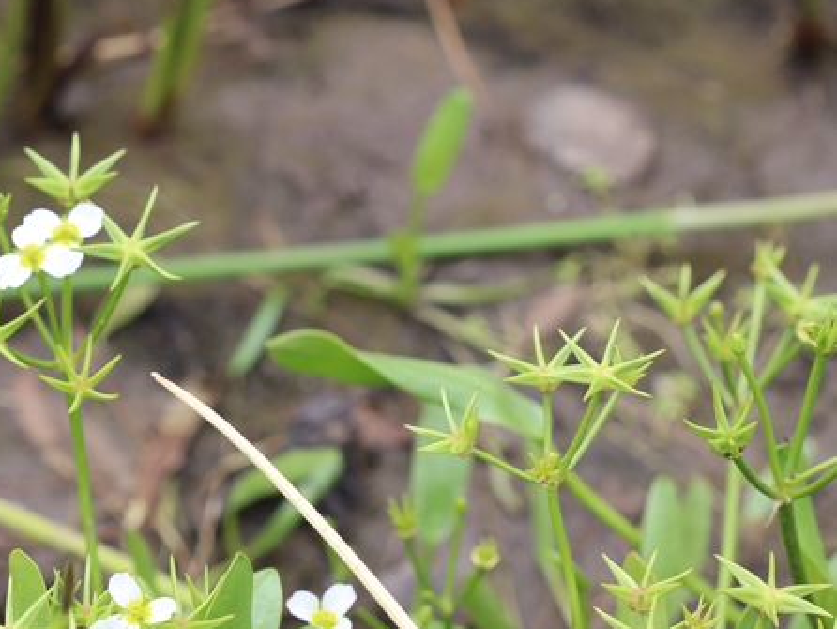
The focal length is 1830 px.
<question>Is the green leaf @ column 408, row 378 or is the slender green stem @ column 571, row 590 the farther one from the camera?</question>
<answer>The green leaf.</answer>
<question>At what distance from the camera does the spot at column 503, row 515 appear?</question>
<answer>34.5 cm.</answer>
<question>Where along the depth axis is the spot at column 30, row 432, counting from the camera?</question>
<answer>35.9 cm.</answer>
